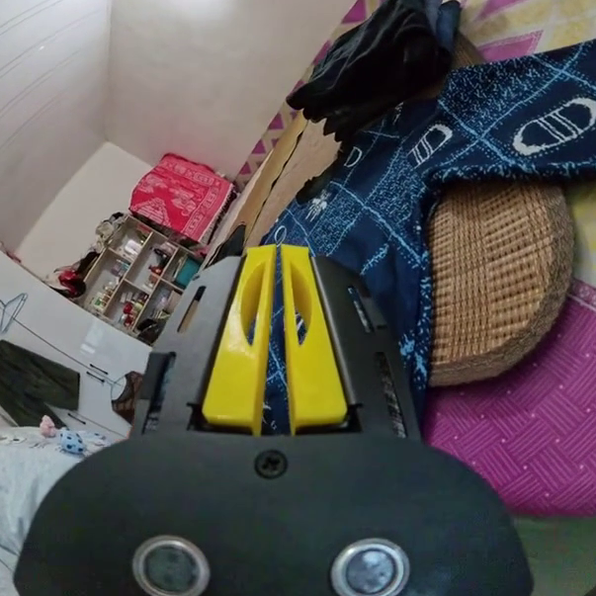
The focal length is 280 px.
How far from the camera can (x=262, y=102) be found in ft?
6.671

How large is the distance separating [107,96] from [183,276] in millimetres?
2386

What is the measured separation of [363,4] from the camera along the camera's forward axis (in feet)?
3.420

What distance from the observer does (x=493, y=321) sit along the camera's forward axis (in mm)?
164

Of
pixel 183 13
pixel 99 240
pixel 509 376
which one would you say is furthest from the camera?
pixel 99 240

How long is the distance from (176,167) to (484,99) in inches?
132.58

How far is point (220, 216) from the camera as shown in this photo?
9.690 ft

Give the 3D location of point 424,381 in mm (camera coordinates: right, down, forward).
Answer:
(90, 62, 189)

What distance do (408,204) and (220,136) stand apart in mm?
2857

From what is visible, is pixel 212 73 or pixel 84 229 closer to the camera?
pixel 212 73

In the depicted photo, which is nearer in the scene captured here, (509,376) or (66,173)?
(509,376)

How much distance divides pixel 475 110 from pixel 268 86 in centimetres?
229.8

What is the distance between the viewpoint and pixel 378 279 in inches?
10.47

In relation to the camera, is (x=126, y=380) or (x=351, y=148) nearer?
(x=351, y=148)

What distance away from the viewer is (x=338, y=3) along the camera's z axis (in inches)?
45.33

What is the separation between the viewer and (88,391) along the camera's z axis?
1.997m

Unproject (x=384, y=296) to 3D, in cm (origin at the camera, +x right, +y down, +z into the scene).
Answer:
(7.8, 0.0, 24.7)

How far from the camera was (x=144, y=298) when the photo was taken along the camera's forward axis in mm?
2750

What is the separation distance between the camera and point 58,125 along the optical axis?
1882mm

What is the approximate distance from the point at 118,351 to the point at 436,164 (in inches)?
105.21

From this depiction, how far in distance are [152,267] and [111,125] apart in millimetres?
1997

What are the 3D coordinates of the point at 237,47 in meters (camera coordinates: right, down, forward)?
(-0.459, -1.960, 1.605)

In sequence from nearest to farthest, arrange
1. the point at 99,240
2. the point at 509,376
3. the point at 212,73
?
1. the point at 509,376
2. the point at 212,73
3. the point at 99,240
